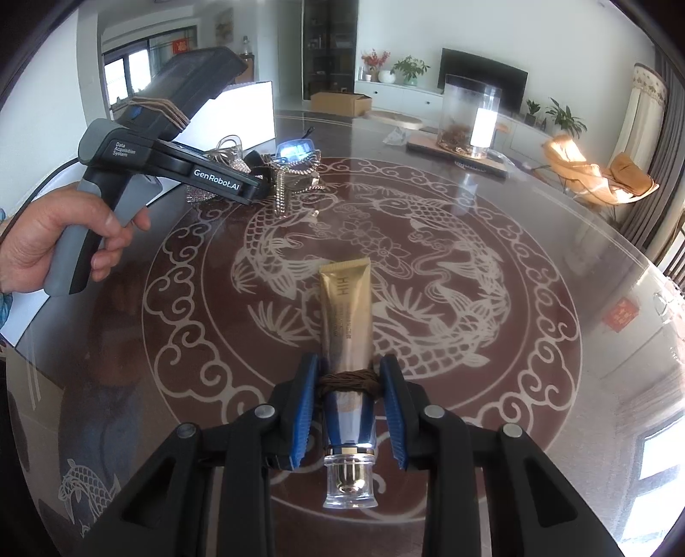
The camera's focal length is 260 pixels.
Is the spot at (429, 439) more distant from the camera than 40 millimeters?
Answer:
yes
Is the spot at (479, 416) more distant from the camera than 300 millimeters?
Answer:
no
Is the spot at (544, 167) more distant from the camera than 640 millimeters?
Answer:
yes
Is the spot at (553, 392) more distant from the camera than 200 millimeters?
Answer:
no
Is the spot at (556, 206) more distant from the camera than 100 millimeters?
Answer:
yes
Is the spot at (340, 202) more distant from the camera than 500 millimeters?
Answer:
no
